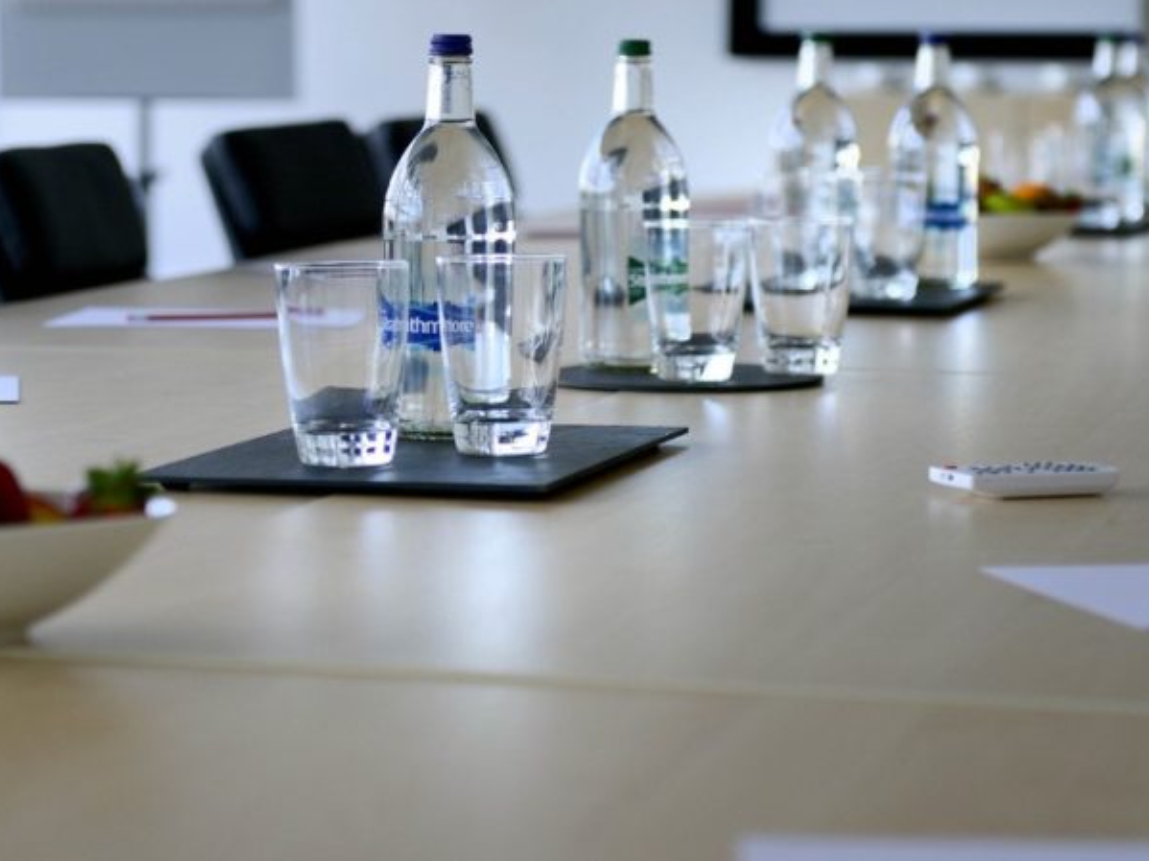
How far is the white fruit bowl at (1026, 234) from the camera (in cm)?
385.4
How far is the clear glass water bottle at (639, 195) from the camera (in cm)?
233.4
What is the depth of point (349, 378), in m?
1.644
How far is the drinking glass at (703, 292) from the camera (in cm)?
223.6
